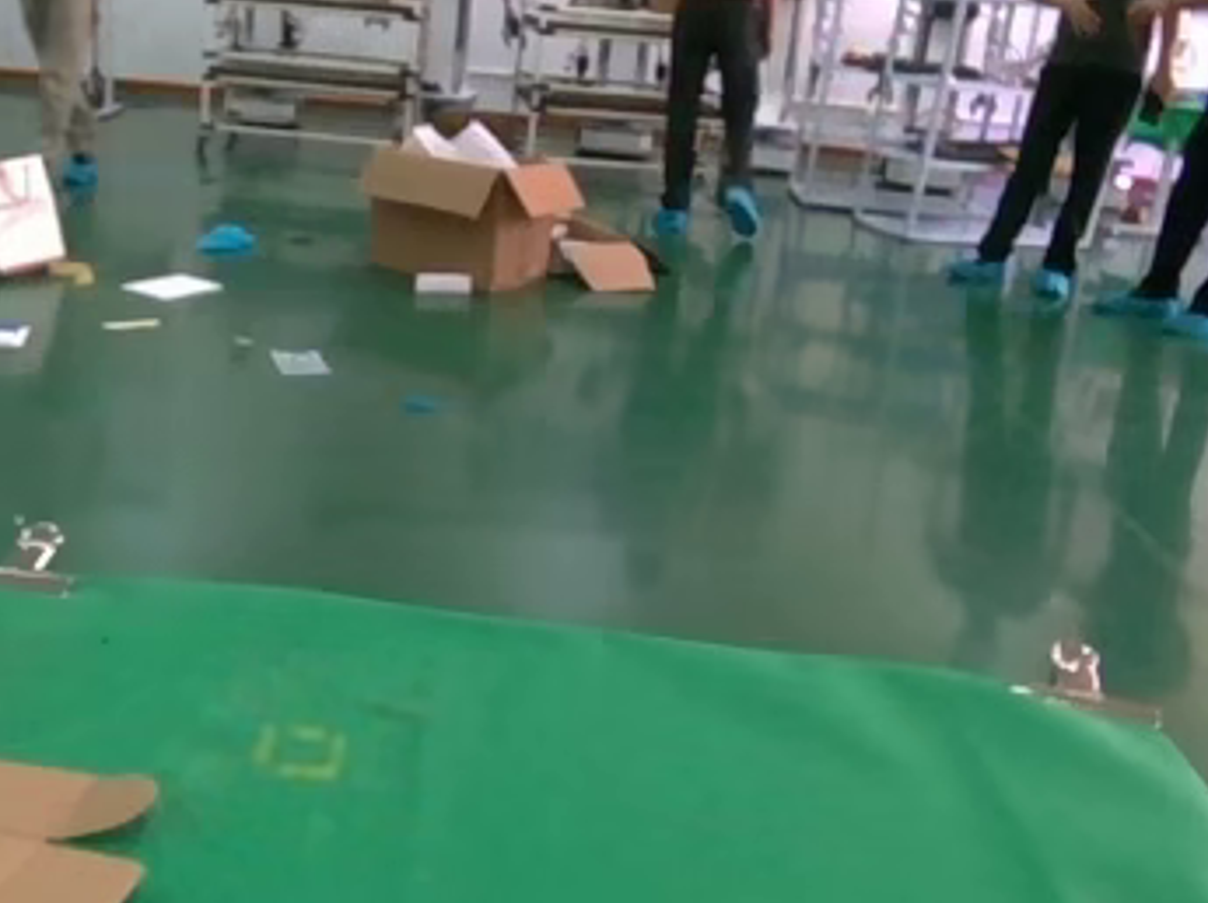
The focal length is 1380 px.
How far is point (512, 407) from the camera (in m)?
3.453
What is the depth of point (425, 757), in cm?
64.0
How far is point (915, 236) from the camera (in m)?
5.282
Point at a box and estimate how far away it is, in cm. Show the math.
Location: (477, 218)
Opposite edges: (372, 208), (549, 229)
Size in pixels = sqrt((549 - 372)^2 + (229 - 208)^2) = 178 px
Physical size ≈ 58.4 cm
Depth = focal length * physical size / size in pixels = 1380 * 58.4 / 178 = 452.8 cm
